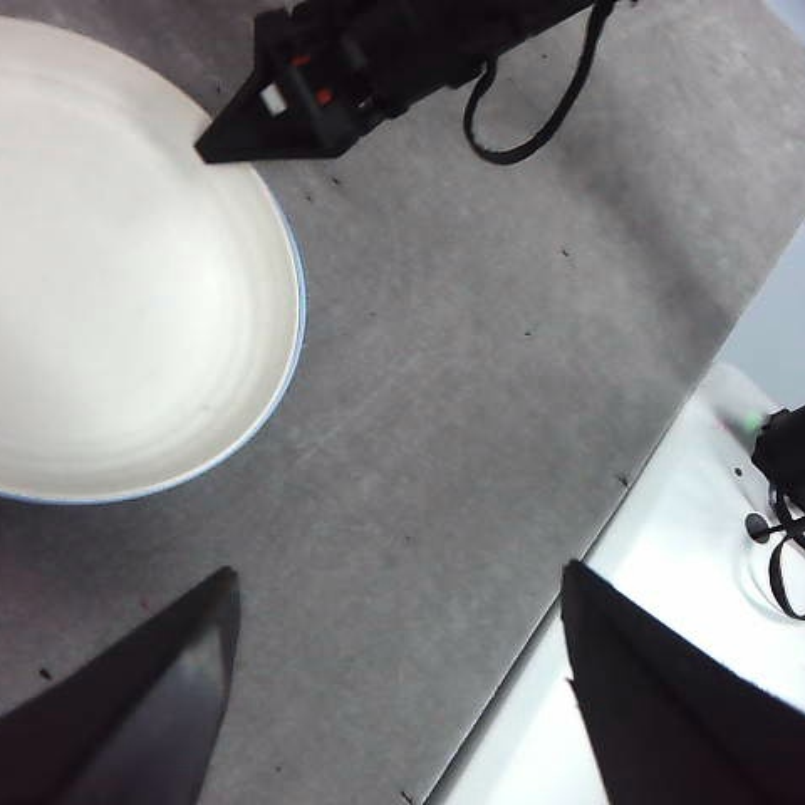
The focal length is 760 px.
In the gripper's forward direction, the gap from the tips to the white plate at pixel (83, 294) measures 20.9cm.
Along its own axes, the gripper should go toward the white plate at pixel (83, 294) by 13.4cm left and 0.2cm up.
